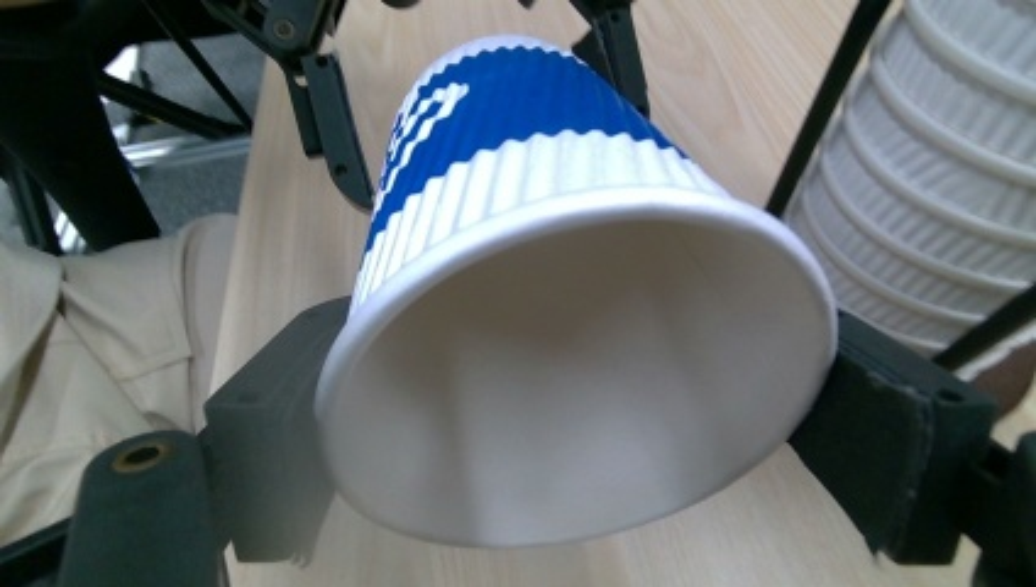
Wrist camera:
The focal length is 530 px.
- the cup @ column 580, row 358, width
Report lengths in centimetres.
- Around 6.7 cm, I'd say.
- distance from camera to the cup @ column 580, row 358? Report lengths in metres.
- It's roughly 0.094 m from the lens.
